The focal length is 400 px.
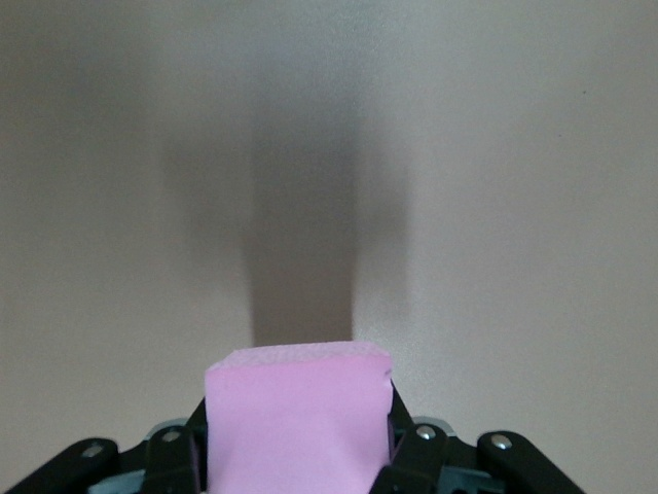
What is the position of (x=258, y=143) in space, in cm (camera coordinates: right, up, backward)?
(-4.4, 6.3, -23.9)

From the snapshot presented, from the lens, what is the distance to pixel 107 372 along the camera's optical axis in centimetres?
24.4

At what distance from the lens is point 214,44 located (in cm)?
23.7

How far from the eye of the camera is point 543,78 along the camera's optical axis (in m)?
0.24

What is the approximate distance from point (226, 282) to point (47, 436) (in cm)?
14.9

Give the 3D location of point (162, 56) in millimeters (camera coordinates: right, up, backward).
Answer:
(-101, 116, -237)

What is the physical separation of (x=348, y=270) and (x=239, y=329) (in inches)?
2.99

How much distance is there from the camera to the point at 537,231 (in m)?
0.24

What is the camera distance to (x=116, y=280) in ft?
0.80

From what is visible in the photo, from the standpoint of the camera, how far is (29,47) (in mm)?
236

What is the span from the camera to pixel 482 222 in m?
0.24

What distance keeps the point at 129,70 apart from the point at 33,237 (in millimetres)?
117

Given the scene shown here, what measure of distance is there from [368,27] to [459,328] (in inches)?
7.49

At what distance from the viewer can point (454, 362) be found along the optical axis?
0.802 ft

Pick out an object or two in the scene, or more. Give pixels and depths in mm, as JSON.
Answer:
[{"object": "pink block", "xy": [299, 422], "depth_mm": 115}]
